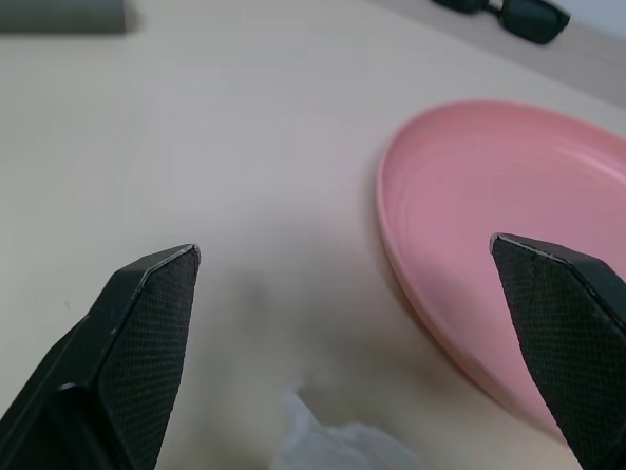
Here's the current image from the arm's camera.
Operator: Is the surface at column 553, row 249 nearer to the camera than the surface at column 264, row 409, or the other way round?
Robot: The surface at column 553, row 249.
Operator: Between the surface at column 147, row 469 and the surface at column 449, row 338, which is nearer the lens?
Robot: The surface at column 147, row 469.
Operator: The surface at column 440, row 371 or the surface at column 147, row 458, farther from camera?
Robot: The surface at column 440, row 371.
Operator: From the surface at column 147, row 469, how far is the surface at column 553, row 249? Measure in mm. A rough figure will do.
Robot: About 86 mm.
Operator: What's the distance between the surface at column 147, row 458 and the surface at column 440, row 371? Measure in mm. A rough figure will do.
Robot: About 104 mm.
